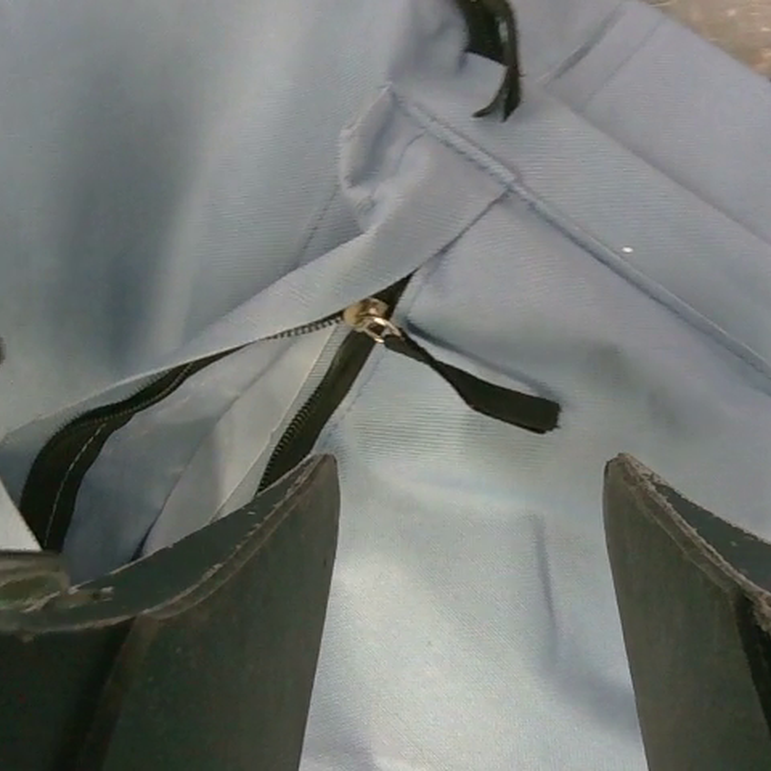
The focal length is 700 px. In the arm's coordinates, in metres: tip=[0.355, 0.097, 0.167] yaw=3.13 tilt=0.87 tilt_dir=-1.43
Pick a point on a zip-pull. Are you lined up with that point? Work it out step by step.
Zip-pull: pixel (526, 410)
Going straight down, the gripper lands at: (500, 444)
Gap right in the picture ≈ 0.007 m
Gap up in the picture ≈ 0.010 m
Picture right, in the arm's axes = (cos(yaw), sin(yaw)) = (cos(3.13), sin(3.13)) = (-1.000, 0.012)
Picture up, in the arm's axes = (-sin(yaw), cos(yaw)) = (-0.012, -1.000)
Move = gap right · picture right + gap up · picture up = 0.007 · (-1.000, 0.012) + 0.010 · (-0.012, -1.000) = (-0.007, -0.010) m
Target = tip + move = (0.355, 0.097) + (-0.007, -0.010) = (0.348, 0.087) m
Distance to move = √((-0.007)² + (-0.010)²) = 0.012 m
Lined up (within 0.02 m)? 0.012 < 0.02, so yes
